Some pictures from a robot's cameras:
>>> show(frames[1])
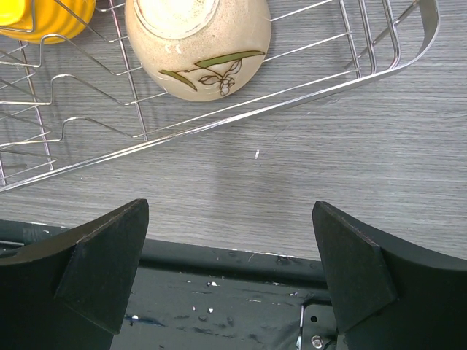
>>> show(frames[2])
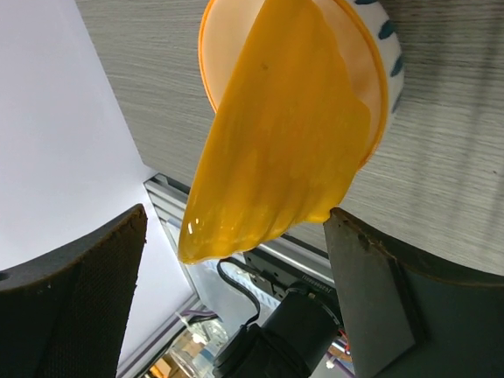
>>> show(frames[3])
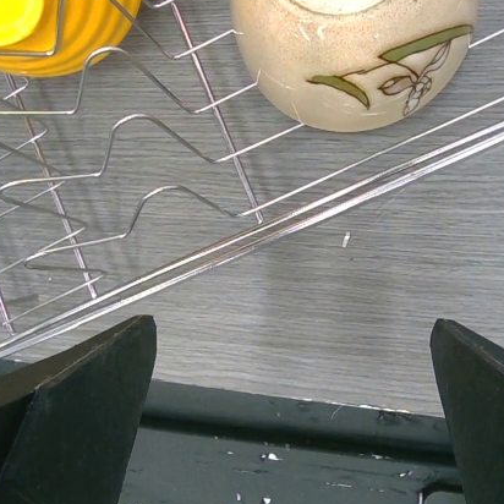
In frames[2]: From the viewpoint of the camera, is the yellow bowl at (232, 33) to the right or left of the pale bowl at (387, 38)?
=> Left
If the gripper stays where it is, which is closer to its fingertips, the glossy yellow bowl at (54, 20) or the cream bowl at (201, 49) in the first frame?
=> The cream bowl
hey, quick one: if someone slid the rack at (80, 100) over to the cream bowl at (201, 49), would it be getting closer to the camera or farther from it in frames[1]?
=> Closer
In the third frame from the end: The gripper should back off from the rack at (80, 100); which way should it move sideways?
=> Right
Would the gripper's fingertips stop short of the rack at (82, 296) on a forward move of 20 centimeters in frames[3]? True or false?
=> False
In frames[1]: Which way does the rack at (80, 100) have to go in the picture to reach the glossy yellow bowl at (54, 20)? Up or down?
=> Up
